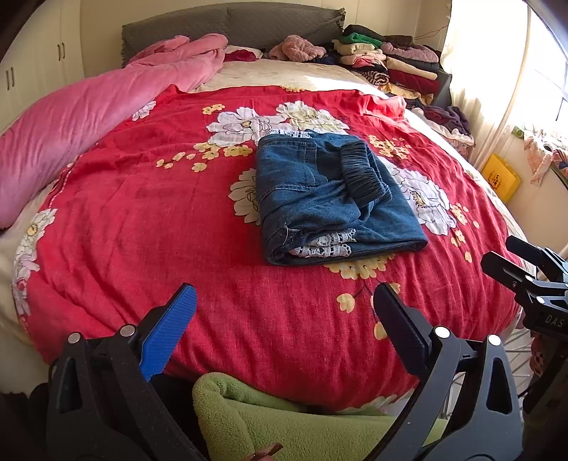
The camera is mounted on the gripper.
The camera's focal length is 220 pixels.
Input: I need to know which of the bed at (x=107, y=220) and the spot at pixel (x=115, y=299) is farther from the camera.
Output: The bed at (x=107, y=220)
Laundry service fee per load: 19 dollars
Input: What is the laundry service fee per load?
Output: 19 dollars
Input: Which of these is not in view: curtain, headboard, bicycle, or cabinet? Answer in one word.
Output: Bicycle
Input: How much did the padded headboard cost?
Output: The photo doesn't show what the headboard cost, so I can't tell.
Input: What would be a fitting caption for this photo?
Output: Black robot grippers reach toward folded denim on a red floral bedspread.
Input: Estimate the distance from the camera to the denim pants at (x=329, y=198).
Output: ~193 millimetres
